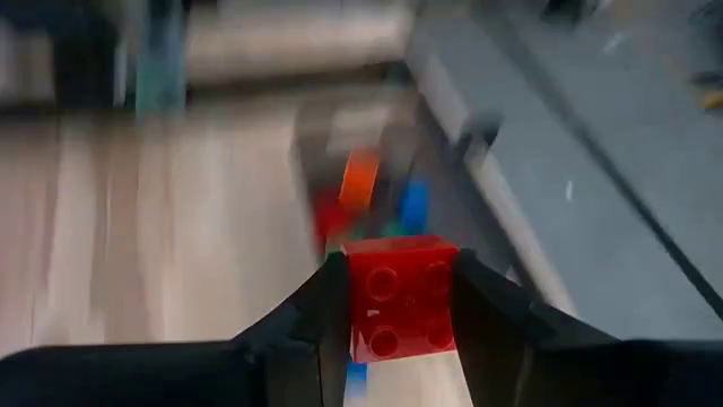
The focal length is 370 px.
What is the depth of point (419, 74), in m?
0.48
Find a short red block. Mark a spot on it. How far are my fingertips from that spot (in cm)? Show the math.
Where the fingertips would meet: pixel (403, 267), depth ≈ 10.9 cm
Short red block: pixel (402, 296), depth ≈ 9.6 cm
Forward = object depth - fingertip depth = 9.6 - 10.9 = -1.3 cm
Right of the fingertips ≈ -0.2 cm
Down from the fingertips ≈ 0.6 cm
Straight-line distance = sqrt(forward^2 + right^2 + down^2) = sqrt((-1.3)^2 + (-0.2)^2 + 0.6^2) = 1.4 cm
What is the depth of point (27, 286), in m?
0.29
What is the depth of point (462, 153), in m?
0.42
